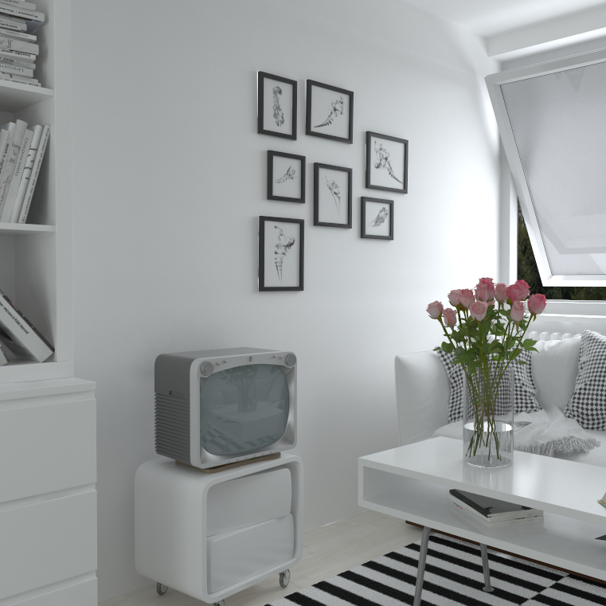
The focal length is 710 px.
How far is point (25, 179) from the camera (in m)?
1.975
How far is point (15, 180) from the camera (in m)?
1.963
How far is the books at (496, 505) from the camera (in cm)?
222.7
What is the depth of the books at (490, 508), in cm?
222.7
